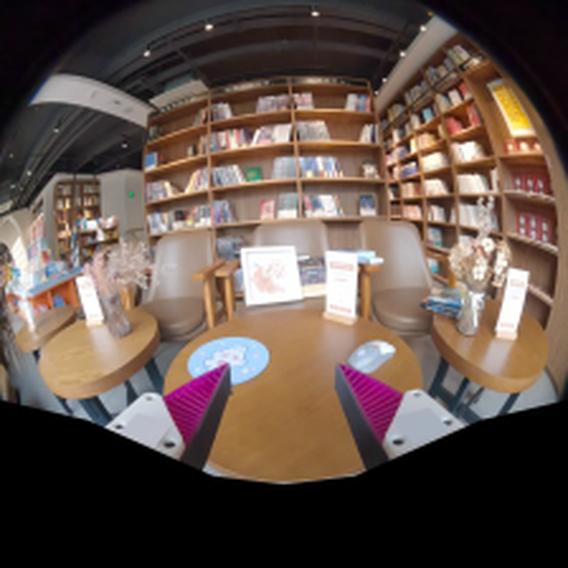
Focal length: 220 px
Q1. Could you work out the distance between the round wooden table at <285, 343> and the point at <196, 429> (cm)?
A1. approx. 50.8 centimeters

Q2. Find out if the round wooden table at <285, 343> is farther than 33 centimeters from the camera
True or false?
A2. true

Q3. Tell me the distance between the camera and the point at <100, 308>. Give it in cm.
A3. approx. 66.6 centimeters

